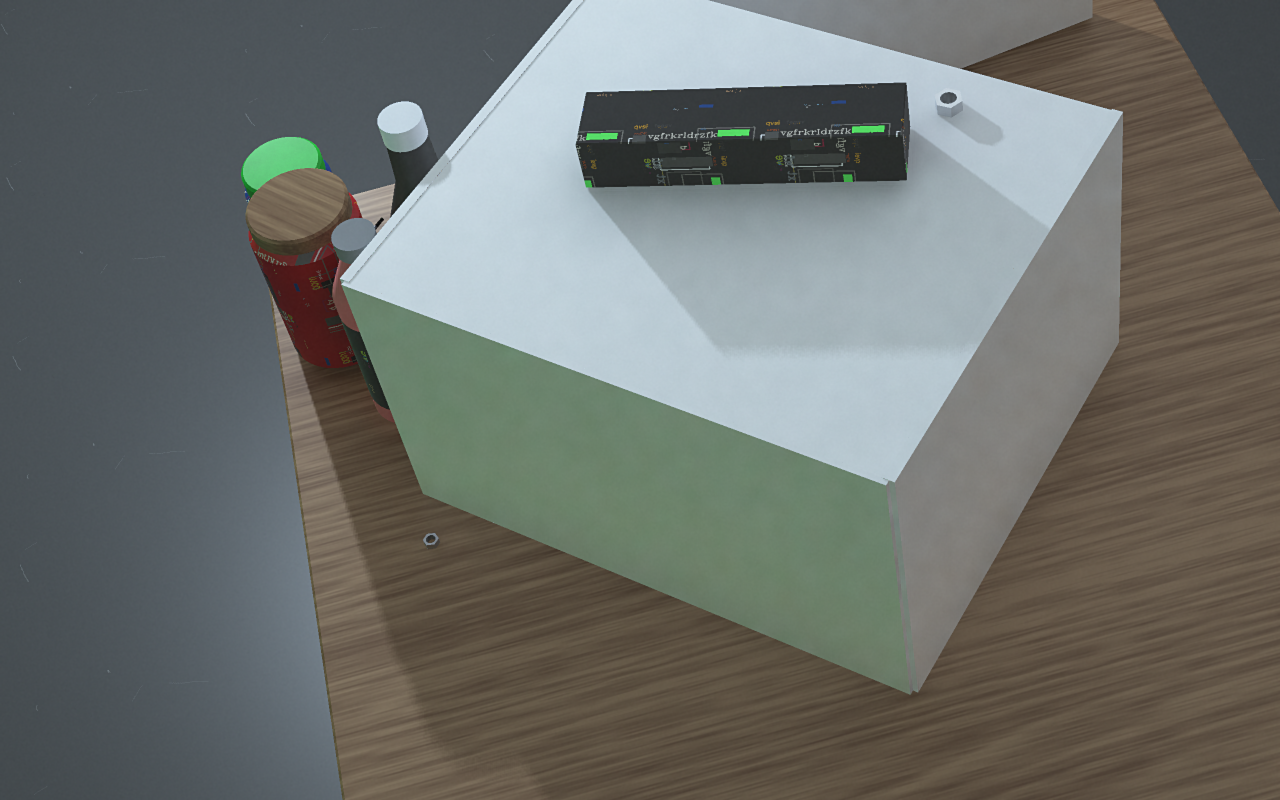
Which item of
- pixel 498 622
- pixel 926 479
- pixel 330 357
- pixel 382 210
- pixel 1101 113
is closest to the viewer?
pixel 926 479

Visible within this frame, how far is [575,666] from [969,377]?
338 mm

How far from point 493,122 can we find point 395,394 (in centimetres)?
18.9

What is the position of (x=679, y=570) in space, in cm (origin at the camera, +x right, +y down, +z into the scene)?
(2.5, 10.9, 139.7)

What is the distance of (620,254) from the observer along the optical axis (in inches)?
52.37

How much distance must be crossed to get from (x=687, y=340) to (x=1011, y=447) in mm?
230

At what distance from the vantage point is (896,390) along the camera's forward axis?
1.230m

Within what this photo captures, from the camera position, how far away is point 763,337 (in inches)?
50.00

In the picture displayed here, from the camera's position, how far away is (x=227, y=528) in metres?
2.399

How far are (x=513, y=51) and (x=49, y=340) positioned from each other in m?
0.696

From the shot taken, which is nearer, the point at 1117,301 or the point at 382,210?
the point at 1117,301

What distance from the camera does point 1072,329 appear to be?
139.6cm

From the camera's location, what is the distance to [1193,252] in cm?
154.7

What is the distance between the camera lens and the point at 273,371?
253.6 centimetres

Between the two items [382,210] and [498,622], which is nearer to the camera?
[498,622]

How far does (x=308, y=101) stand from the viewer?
282.7cm

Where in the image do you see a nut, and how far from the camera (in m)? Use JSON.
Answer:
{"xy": [950, 107], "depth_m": 1.353}

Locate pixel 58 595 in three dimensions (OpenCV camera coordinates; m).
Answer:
(-0.635, 0.213, 2.377)
